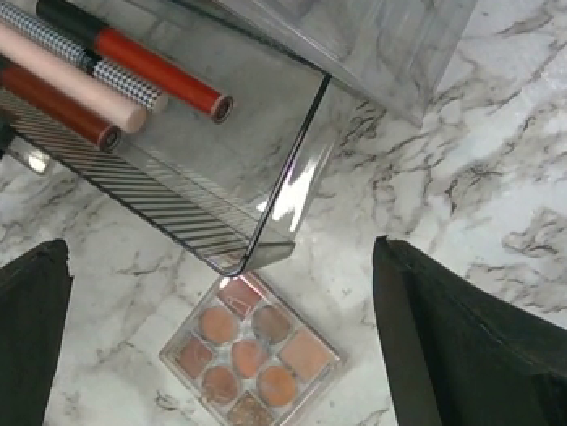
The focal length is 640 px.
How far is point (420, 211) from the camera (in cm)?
28.3
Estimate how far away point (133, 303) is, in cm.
34.1
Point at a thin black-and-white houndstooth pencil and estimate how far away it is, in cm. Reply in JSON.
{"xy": [18, 18], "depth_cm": 29.3}
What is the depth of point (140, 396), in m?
0.34
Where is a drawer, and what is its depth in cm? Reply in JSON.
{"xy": [227, 188], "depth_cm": 32.1}
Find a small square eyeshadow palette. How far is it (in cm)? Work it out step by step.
Location: (255, 365)
Opposite edges: (198, 306), (300, 408)
Span in pixels = √((300 - 198)² + (408 - 306)²) = 144 px
Actual span ≈ 6.9 cm
Distance from the camera = focal length × actual span / span in pixels = 640 × 6.9 / 144 = 30.7 cm
